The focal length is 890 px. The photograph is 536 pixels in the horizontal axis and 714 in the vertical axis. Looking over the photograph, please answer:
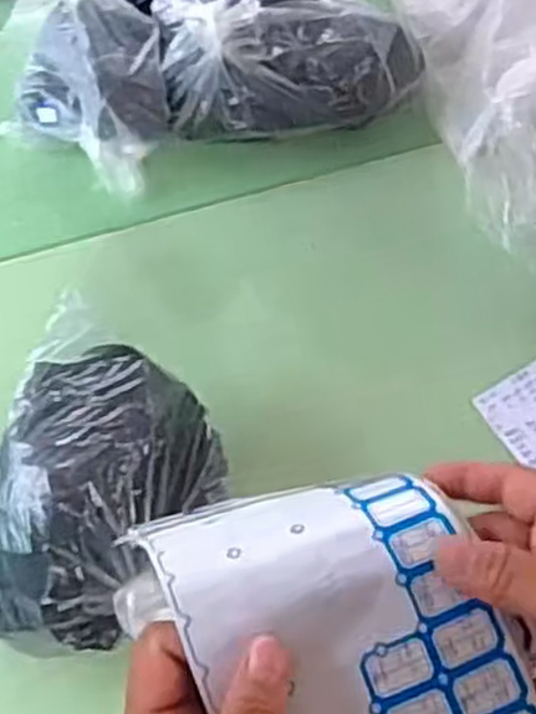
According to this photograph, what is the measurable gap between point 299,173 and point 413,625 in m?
0.71

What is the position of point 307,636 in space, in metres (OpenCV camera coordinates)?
(0.016, 0.109, 0.370)

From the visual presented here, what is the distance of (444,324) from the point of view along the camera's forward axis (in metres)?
0.86

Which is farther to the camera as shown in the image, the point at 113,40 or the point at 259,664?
the point at 113,40

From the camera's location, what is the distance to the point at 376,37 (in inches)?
36.36

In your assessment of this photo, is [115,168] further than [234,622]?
Yes

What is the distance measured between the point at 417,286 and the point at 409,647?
1.858 ft

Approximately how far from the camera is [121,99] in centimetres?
88.7

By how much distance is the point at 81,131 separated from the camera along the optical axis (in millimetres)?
958

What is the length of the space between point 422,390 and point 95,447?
12.77 inches

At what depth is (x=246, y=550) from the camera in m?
0.38

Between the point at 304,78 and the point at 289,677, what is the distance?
67.8cm

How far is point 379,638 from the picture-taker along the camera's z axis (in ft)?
1.21

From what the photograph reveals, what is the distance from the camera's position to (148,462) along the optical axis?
2.312 feet

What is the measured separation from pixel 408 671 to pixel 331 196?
2.271 ft

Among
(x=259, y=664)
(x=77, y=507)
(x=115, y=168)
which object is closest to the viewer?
(x=259, y=664)

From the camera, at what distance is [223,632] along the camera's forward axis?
363 millimetres

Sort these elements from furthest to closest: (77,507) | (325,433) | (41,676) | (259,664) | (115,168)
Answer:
(115,168), (325,433), (41,676), (77,507), (259,664)

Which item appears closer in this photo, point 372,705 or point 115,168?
point 372,705

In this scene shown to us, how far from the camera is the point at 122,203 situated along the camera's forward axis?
96.5cm

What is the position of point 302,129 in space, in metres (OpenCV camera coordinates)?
(0.037, -0.244, 0.934)

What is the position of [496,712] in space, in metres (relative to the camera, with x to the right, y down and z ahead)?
(0.088, 0.135, 0.365)

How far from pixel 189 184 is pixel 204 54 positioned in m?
0.16
